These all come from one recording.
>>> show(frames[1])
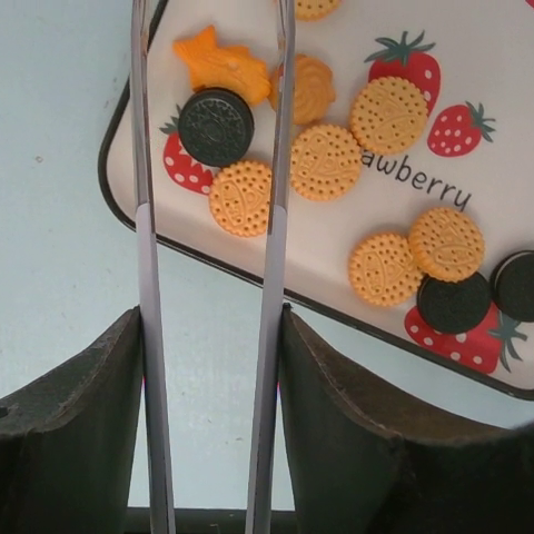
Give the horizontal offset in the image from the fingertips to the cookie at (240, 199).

Right: 0.017 m

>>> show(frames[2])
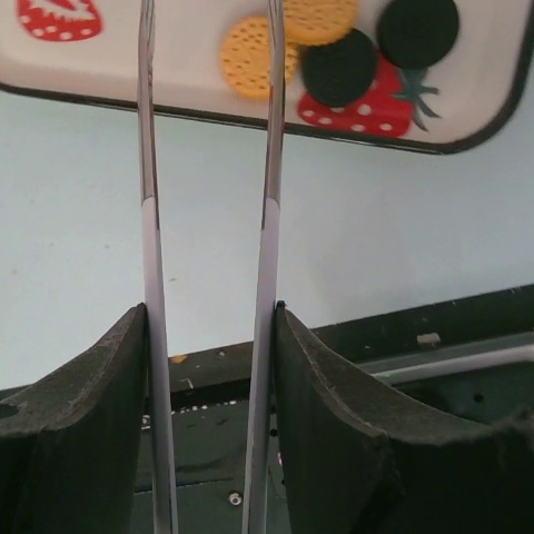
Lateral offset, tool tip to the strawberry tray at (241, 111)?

Right: 0.018 m

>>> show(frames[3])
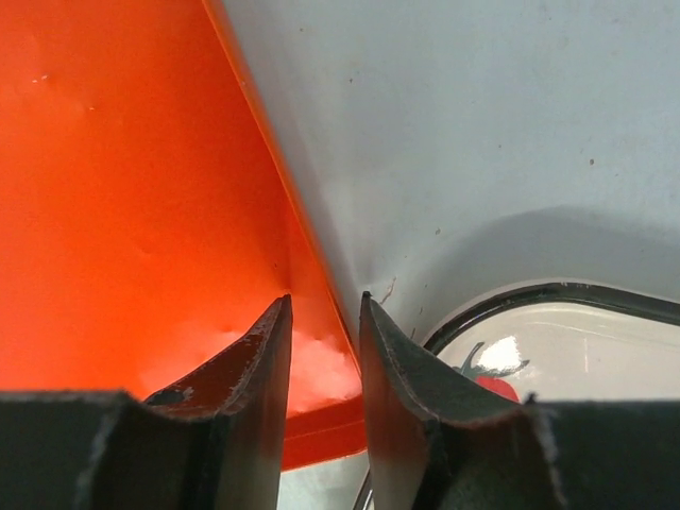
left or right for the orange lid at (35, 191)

Left

